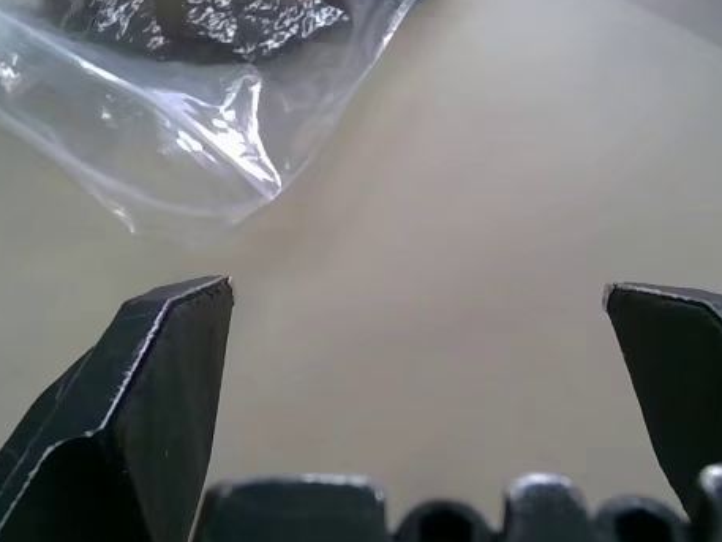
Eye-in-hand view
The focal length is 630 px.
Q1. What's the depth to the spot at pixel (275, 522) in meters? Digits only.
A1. 0.052

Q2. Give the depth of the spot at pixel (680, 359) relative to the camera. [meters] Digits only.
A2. 0.080

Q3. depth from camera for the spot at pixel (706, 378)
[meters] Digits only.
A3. 0.074

